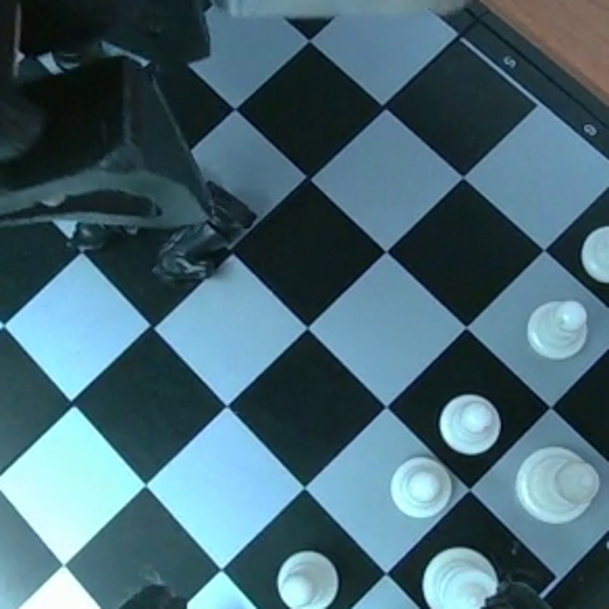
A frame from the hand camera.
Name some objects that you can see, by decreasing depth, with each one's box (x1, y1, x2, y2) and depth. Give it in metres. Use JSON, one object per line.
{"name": "white chess piece", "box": [528, 299, 588, 360], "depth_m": 0.216}
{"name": "white chess piece", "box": [439, 395, 501, 455], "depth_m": 0.216}
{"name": "white chess piece", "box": [391, 457, 455, 520], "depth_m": 0.214}
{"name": "white chess piece", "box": [515, 447, 601, 524], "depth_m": 0.207}

